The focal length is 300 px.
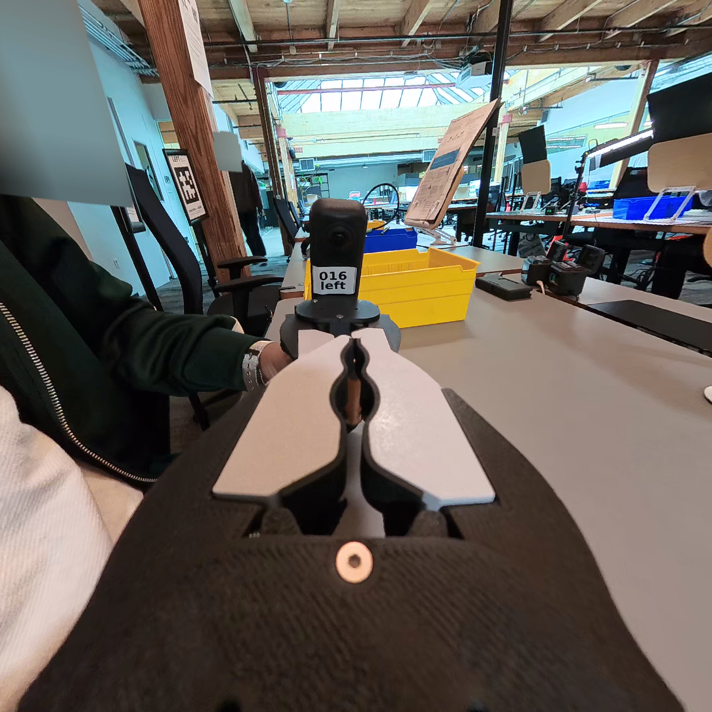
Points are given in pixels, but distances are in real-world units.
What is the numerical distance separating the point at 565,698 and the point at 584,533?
0.218 m

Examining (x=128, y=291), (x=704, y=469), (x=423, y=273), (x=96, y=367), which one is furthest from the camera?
(x=423, y=273)

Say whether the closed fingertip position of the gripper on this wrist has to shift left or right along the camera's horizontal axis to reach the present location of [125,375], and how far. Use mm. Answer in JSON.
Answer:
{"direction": "left", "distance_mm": 265}

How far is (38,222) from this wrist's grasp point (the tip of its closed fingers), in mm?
364

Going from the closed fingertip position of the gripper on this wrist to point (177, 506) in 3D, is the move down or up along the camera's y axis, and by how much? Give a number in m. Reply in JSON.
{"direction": "down", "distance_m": 0.038}

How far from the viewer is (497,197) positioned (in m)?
4.222

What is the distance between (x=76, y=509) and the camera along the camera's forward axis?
0.210 metres

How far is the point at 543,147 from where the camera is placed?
220.0 centimetres

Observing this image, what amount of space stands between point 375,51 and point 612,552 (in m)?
6.821

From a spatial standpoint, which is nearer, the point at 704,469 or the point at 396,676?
the point at 396,676

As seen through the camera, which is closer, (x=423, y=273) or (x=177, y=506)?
(x=177, y=506)

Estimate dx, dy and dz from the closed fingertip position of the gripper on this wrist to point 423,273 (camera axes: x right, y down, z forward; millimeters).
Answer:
(109, -125, 335)

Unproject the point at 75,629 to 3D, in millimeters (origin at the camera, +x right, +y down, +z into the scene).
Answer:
(-43, 42, 46)

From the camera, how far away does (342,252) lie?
24.6 centimetres

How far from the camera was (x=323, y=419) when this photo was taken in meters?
0.084

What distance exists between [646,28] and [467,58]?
290.0cm

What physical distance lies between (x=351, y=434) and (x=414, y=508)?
0.237m

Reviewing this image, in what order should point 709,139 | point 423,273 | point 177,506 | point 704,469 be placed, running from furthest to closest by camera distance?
point 709,139 > point 423,273 > point 704,469 > point 177,506

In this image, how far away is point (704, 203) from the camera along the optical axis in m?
1.564

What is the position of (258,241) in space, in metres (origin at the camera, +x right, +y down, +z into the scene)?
(-1.039, -1.217, 3.177)

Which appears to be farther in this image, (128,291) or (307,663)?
(128,291)

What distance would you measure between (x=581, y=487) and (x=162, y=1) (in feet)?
7.192

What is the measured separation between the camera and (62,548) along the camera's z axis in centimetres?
19.7

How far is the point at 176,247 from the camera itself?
1.054 m

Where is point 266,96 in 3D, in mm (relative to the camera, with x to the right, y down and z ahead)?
(-1462, -4258, 4896)

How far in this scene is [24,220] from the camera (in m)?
0.282

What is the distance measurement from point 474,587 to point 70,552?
10.74 inches
